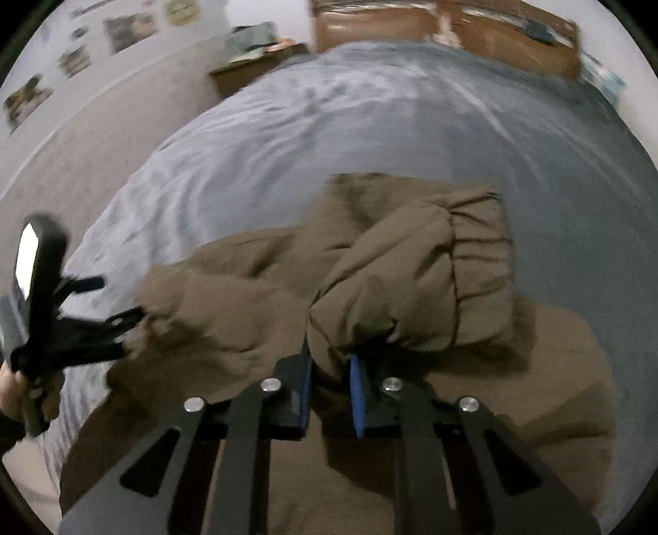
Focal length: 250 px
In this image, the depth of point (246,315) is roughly 19.4 cm.
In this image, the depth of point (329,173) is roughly 38.8 cm.
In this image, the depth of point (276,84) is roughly 81.6 cm.
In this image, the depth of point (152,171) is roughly 52.4 cm.
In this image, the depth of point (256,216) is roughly 35.8 cm.
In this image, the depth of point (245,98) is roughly 75.3 cm.
